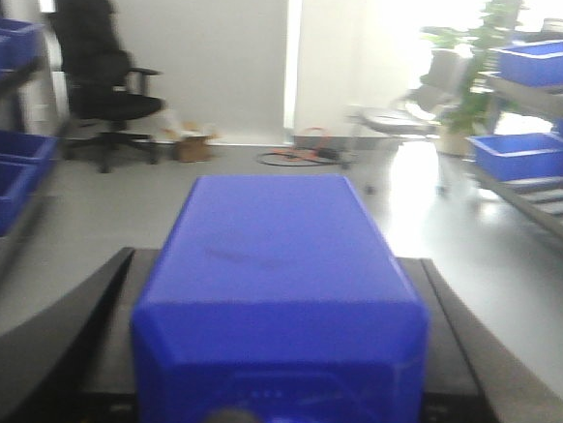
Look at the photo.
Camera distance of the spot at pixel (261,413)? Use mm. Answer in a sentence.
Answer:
The spot at pixel (261,413) lies at roughly 69 millimeters from the camera.
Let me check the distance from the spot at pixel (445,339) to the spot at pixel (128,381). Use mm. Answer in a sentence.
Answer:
The distance of the spot at pixel (445,339) from the spot at pixel (128,381) is about 53 millimeters.
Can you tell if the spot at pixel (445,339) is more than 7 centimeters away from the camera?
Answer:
Yes
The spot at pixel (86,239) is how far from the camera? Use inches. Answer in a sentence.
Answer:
From the viewpoint of this photo, the spot at pixel (86,239) is 84 inches away.
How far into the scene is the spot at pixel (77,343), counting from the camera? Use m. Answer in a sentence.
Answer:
The spot at pixel (77,343) has a depth from the camera of 0.08 meters.
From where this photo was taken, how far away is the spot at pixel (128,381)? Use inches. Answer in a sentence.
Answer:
The spot at pixel (128,381) has a depth from the camera of 3 inches.
